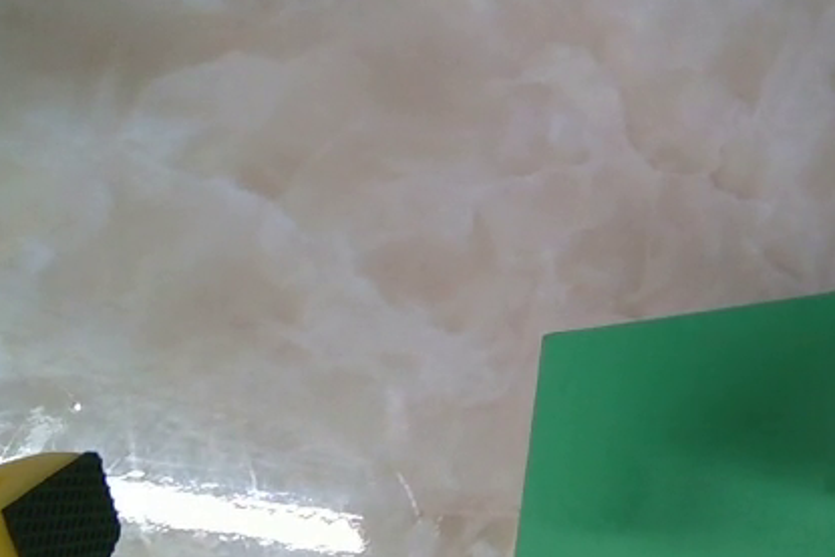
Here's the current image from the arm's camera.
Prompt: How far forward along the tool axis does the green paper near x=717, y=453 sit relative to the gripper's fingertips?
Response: 5.1 inches ahead.

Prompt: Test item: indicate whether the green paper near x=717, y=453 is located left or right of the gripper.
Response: I'd say right.

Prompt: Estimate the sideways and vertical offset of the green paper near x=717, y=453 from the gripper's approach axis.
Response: Go 2.9 inches right and 4.5 inches down.

